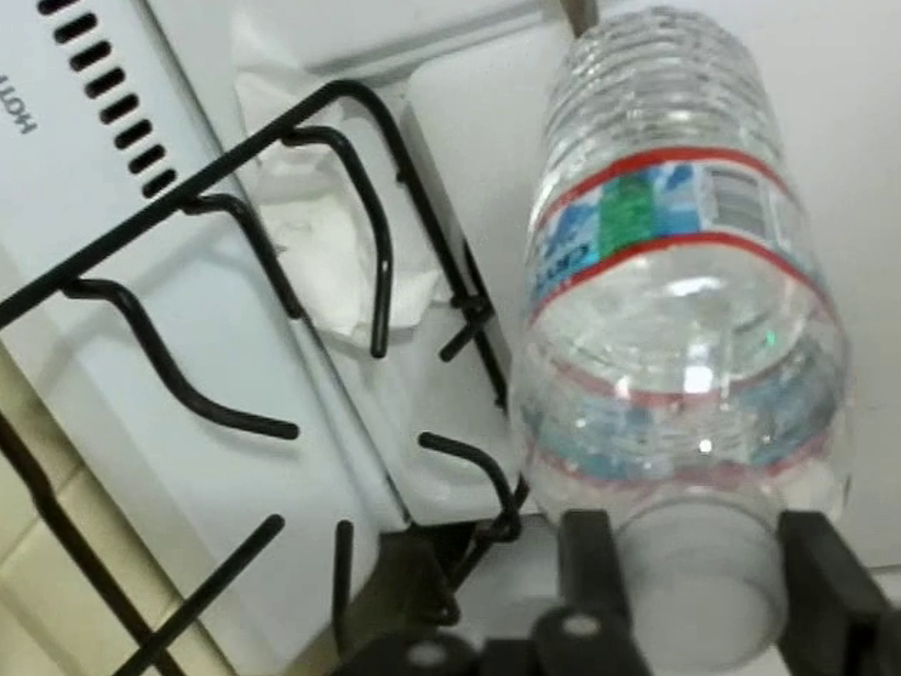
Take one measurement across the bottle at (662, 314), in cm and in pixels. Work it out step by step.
Physical span ≈ 5.6 cm
Opposite edges: (527, 309), (840, 322)
Apparent span = √((840 − 527)² + (322 − 309)²) = 313 px
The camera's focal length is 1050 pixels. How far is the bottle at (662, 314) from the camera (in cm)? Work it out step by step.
Depth = focal length × physical span ÷ apparent span = 1050 × 5.6 ÷ 313 = 18.8 cm
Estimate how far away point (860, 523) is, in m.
0.504
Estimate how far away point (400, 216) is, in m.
0.479
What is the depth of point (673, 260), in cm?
18.3
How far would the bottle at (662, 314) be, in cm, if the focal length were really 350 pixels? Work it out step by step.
Depth = focal length × physical span ÷ apparent span = 350 × 5.6 ÷ 313 = 6.3 cm
